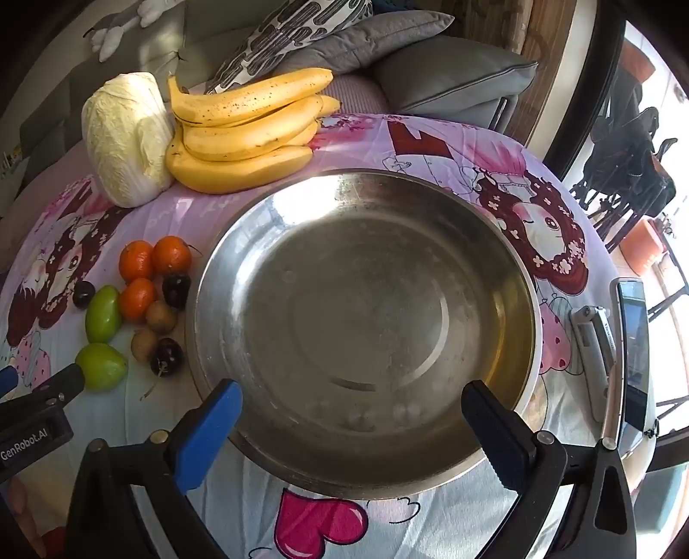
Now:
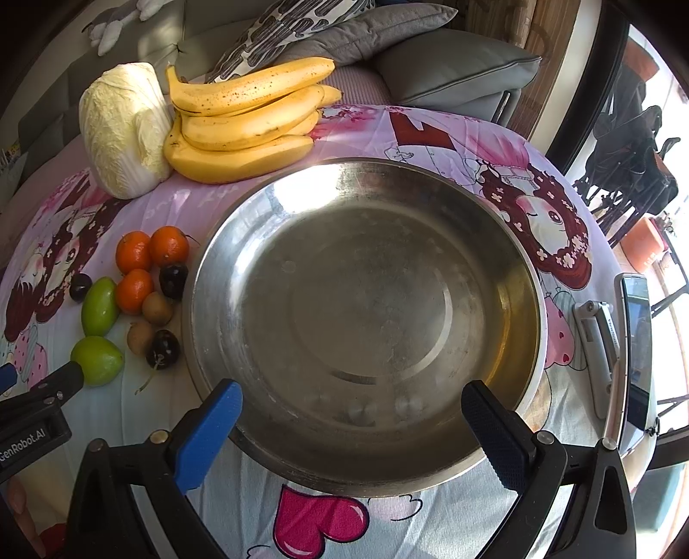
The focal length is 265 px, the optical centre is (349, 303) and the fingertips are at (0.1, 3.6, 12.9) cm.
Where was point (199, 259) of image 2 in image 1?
[202, 268]
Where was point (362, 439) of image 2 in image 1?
[361, 444]
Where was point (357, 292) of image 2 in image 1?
[356, 301]
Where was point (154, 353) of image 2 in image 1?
[158, 360]
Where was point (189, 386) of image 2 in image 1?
[193, 392]
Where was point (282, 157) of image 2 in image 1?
[282, 167]
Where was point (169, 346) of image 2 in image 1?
[172, 354]
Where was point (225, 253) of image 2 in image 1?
[227, 264]
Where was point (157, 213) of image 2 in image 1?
[160, 222]
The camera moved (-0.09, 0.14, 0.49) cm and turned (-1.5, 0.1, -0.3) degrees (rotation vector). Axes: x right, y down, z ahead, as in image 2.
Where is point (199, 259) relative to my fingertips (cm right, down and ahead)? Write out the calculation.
Match in image 1: (202, 268)
Lens distortion: too large to triangulate
Estimated depth: about 15.0 cm
Right of the camera: about -9.7 cm
Down from the camera: about -2.9 cm
Offset = (right, down, depth) - fingertips = (-9.7, -2.9, 15.0) - (0.1, 3.6, 12.9) = (-9.8, -6.5, 2.1) cm
Between the fingers? no
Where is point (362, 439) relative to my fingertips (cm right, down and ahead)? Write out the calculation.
Match in image 1: (361, 444)
Lens distortion: too large to triangulate
Estimated depth: about 13.5 cm
Right of the camera: about 0.7 cm
Down from the camera: about 7.7 cm
Offset = (right, down, depth) - fingertips = (0.7, 7.7, 13.5) - (0.1, 3.6, 12.9) = (0.6, 4.1, 0.6) cm
Between the fingers? no
